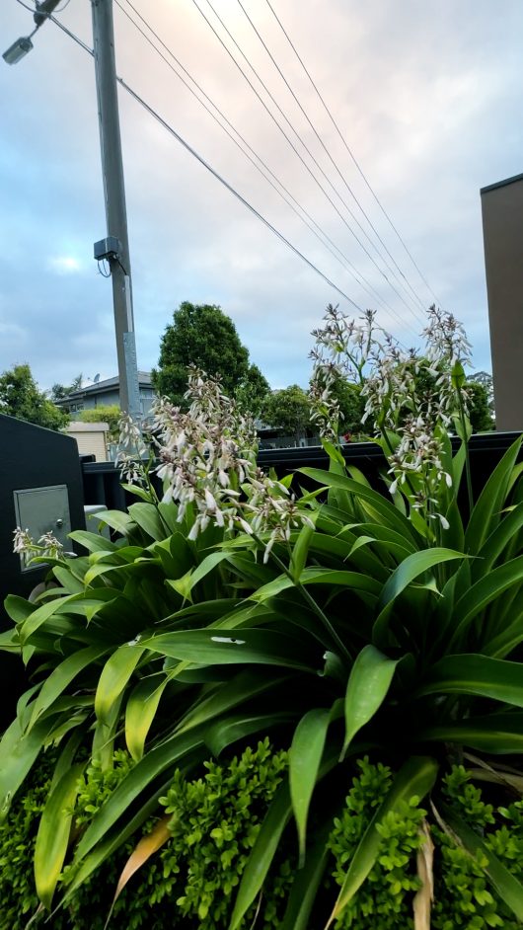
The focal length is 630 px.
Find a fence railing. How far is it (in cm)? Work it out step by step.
Pixel: (298, 459)
Endpoints: (85, 483), (517, 435)
Size in pixels = √((517 - 85)² + (483 - 435)²) = 435 px
Actual size ≈ 184.8 cm
Depth = focal length × actual size / size in pixels = 630 × 184.8 / 435 = 267.6 cm
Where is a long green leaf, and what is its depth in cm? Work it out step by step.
Pixel: (235, 648)
Endpoints: (140, 642), (318, 656)
Size in pixels = √((318 - 140)² + (656 - 642)²) = 179 px
Actual size ≈ 51.1 cm
Depth = focal length × actual size / size in pixels = 630 × 51.1 / 179 = 179.8 cm
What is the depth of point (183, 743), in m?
1.767
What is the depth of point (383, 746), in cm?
178.7
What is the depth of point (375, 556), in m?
1.926
